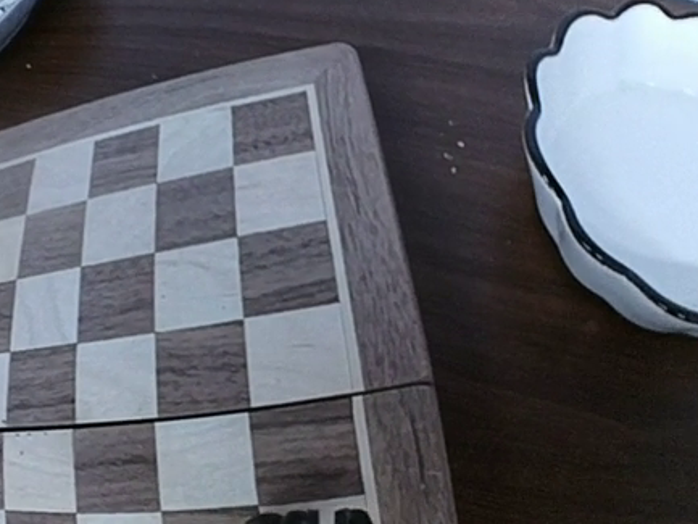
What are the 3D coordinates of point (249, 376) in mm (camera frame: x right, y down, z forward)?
(-30, 35, 162)

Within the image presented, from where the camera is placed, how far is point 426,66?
239 mm

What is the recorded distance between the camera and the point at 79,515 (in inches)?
5.78

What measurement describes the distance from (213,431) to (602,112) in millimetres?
192

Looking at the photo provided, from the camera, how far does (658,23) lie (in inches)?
7.37

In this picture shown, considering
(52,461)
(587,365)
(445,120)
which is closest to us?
(52,461)

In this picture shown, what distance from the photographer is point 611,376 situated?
0.174m

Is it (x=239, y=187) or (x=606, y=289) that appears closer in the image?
(x=606, y=289)

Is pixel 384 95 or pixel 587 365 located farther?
pixel 384 95

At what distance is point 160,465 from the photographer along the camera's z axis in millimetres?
152

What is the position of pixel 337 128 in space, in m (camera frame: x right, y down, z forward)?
(-0.004, -0.049, 0.197)

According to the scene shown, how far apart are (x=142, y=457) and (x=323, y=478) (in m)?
0.057

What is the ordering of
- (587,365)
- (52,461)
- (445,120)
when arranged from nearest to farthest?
(52,461)
(587,365)
(445,120)

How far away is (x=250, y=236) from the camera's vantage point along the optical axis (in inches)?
7.16

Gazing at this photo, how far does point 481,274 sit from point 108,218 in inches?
5.49

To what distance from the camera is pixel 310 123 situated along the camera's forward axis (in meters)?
0.199

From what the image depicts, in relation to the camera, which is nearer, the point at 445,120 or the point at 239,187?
the point at 239,187

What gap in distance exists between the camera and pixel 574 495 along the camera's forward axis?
0.160 meters

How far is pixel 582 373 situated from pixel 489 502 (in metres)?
0.054

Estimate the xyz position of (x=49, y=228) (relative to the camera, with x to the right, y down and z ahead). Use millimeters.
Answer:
(-118, -13, 193)

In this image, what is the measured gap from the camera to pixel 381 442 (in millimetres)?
150

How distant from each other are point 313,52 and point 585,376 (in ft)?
0.539

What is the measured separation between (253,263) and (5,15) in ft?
0.734
